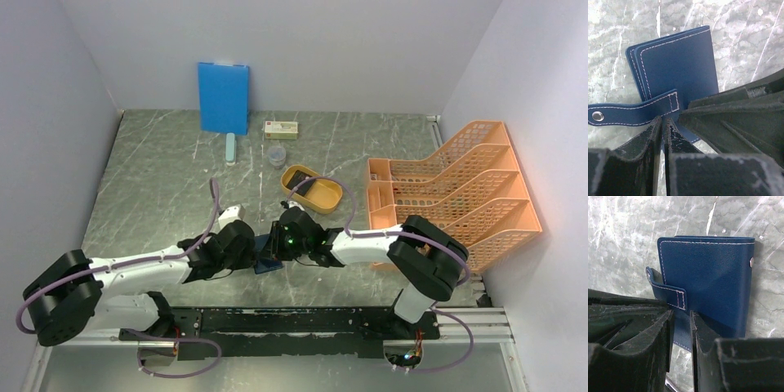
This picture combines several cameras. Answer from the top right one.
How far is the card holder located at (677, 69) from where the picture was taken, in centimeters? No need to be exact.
15cm
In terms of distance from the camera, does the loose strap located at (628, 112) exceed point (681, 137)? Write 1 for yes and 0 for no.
1
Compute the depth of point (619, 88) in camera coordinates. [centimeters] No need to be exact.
15cm
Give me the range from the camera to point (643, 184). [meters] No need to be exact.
0.06m
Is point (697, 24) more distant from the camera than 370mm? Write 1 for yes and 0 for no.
0
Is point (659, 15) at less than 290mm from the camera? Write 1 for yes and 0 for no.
1
